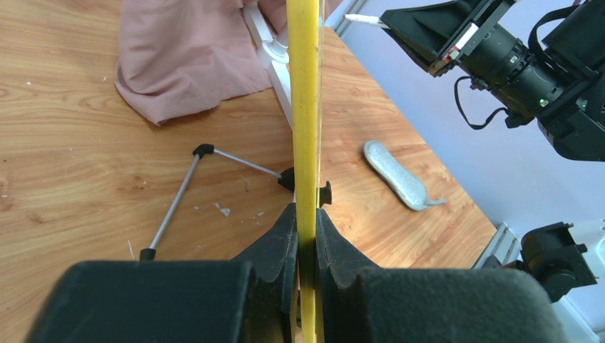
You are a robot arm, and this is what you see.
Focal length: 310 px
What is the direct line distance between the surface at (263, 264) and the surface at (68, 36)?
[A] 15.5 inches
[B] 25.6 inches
[A] 15.5 inches
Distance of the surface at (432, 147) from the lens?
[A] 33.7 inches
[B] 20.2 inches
[A] 33.7 inches
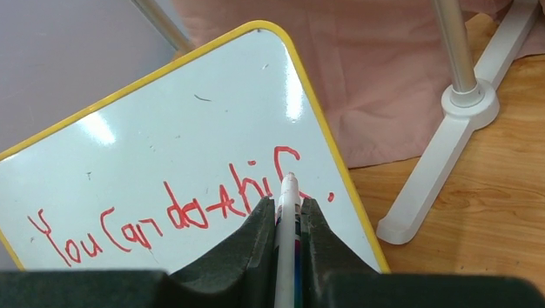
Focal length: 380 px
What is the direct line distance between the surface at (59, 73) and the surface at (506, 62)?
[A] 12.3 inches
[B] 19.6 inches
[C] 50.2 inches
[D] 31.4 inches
[D] 31.4 inches
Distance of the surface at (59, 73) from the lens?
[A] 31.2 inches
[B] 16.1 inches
[A] 31.2 inches
